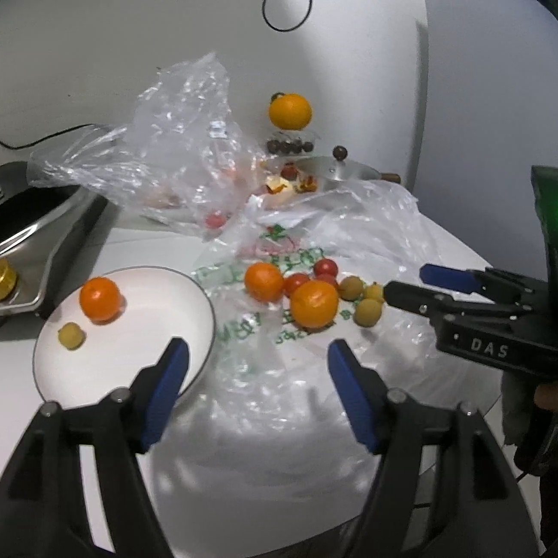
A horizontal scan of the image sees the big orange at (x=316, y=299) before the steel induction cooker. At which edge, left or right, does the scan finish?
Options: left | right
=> left
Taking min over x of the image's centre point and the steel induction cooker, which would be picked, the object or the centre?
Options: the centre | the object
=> the object
